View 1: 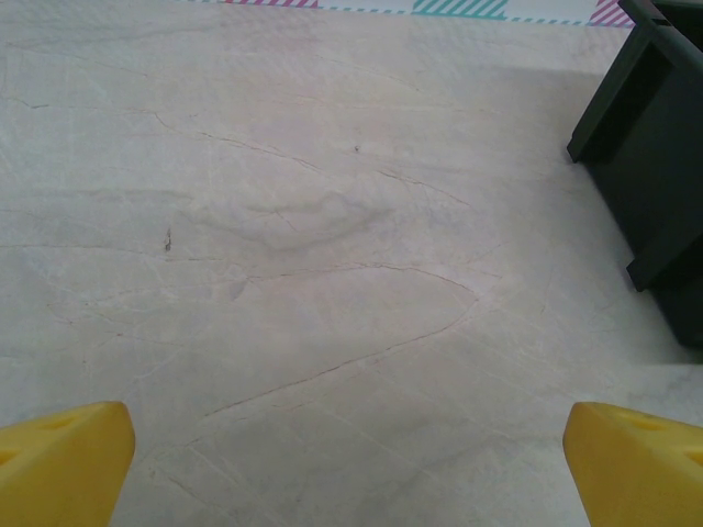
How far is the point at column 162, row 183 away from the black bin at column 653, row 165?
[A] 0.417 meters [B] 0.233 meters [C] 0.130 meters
B
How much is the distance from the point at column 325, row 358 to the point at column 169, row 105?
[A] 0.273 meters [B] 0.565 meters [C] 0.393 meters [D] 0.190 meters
D
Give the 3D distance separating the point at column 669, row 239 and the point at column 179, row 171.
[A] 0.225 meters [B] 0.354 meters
A
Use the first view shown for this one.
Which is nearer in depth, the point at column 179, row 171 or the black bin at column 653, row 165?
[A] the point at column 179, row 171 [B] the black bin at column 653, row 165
B
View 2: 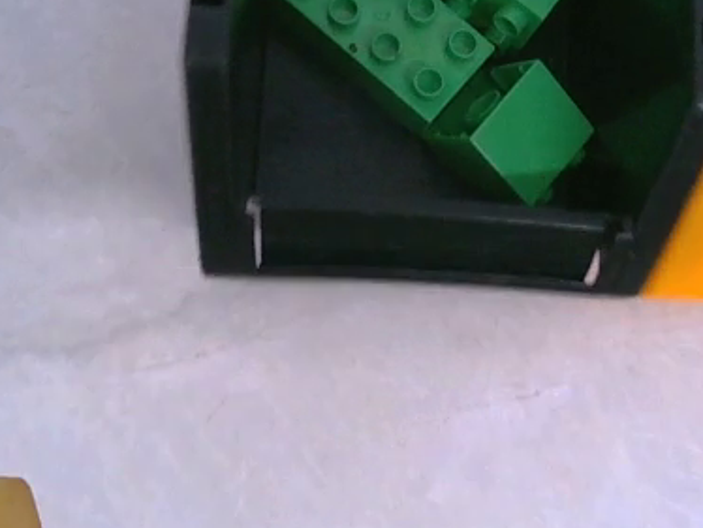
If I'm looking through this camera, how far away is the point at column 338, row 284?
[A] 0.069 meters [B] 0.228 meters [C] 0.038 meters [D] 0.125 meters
B
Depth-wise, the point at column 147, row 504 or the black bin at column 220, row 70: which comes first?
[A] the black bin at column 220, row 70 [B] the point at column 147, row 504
A
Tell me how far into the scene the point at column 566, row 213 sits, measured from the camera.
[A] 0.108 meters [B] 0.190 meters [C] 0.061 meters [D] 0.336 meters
B
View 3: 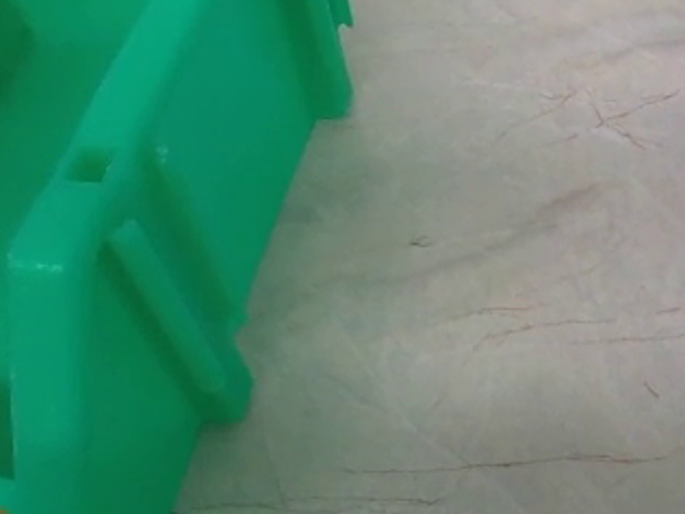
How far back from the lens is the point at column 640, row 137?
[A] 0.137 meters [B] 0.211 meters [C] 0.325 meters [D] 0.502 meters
B
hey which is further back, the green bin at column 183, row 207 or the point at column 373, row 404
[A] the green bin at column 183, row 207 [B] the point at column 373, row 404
B
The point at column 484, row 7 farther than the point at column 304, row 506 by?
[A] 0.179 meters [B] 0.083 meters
B
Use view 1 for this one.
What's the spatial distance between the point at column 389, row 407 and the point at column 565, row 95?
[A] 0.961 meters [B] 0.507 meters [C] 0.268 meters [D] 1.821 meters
C
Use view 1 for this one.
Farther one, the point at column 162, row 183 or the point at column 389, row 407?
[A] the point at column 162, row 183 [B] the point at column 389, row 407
A
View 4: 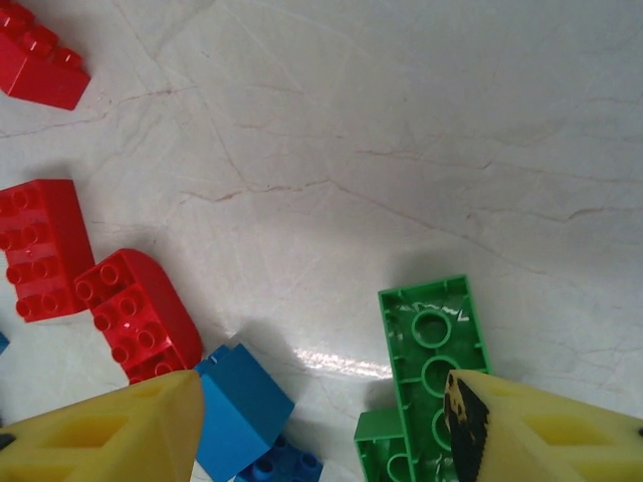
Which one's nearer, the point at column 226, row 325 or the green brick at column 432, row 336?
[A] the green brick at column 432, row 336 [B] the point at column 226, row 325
A
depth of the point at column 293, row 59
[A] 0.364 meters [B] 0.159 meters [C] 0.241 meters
B
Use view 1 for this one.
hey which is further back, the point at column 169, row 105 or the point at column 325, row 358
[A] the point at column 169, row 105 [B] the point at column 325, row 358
A
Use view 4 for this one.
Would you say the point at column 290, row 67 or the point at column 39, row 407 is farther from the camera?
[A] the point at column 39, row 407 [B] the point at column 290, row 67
A
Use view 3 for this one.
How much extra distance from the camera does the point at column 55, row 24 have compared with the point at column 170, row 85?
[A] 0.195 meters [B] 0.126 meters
B
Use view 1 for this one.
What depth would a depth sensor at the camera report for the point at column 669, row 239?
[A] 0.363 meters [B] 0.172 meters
B
